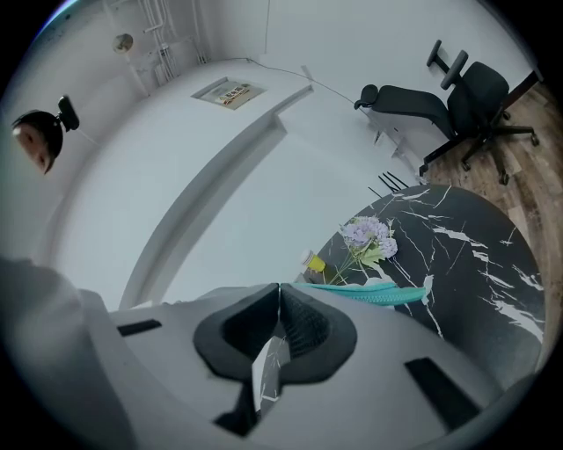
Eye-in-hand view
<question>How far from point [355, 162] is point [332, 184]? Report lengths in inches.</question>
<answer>10.0 in.</answer>
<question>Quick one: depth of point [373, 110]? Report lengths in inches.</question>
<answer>25.4 in.</answer>
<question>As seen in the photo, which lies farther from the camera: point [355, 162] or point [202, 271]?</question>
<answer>Point [355, 162].</answer>
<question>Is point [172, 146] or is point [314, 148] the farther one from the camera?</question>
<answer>Point [314, 148].</answer>
